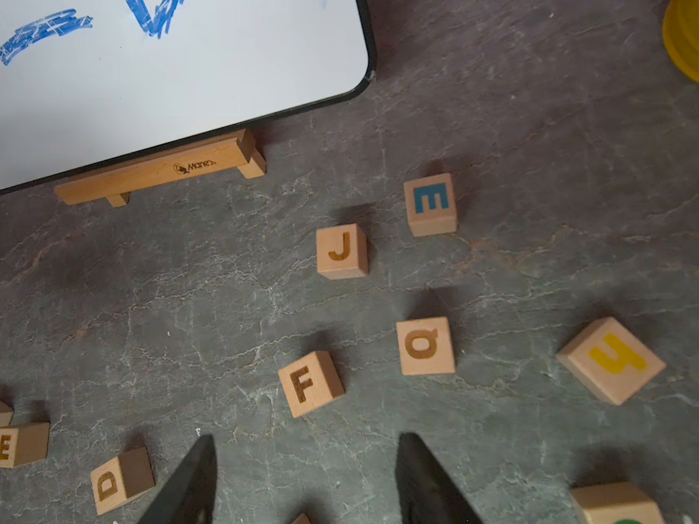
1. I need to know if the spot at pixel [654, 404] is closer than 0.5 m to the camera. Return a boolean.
true
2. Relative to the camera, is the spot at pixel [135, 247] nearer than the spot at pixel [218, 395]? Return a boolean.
false
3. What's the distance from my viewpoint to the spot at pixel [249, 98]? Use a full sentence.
From where the picture was taken, the spot at pixel [249, 98] is about 0.252 m away.
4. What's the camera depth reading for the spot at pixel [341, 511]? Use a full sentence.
The range from the camera to the spot at pixel [341, 511] is 0.251 m.
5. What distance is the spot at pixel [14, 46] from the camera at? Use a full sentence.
The spot at pixel [14, 46] has a depth from the camera of 0.224 m.
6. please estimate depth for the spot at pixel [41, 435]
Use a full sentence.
The spot at pixel [41, 435] appears at a camera distance of 0.316 m.
